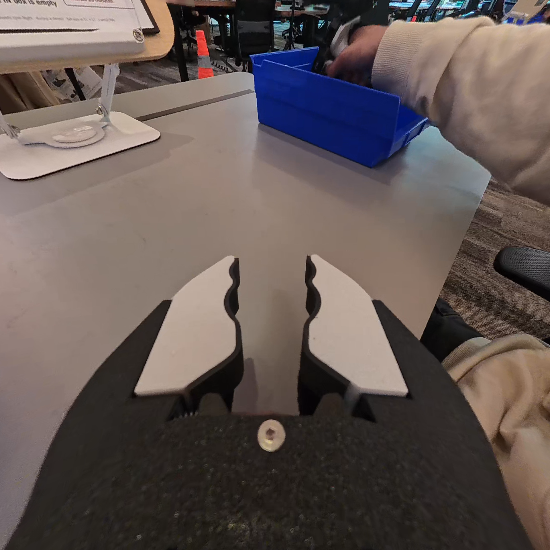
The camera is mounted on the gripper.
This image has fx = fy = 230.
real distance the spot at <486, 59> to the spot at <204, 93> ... 56.9 cm.
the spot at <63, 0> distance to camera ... 25.6 cm.
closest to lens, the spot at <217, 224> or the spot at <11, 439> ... The spot at <11, 439>.
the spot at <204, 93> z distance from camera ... 58.2 cm.
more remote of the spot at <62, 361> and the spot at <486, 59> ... The spot at <486, 59>.
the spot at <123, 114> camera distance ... 45.8 cm.
